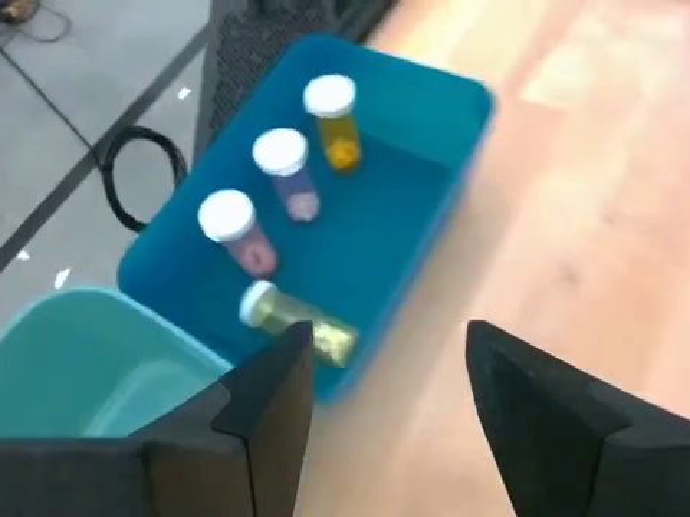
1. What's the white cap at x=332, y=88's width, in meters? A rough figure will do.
Something like 0.03 meters.
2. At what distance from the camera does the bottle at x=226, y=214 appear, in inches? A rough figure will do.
9 inches or so.
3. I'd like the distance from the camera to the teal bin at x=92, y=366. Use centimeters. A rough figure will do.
Around 24 centimeters.
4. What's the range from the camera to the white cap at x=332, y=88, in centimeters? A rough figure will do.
25 centimeters, roughly.
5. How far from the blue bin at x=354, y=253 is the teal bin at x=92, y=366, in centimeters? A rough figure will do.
About 16 centimeters apart.
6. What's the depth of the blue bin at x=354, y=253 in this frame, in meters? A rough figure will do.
0.28 meters from the camera.
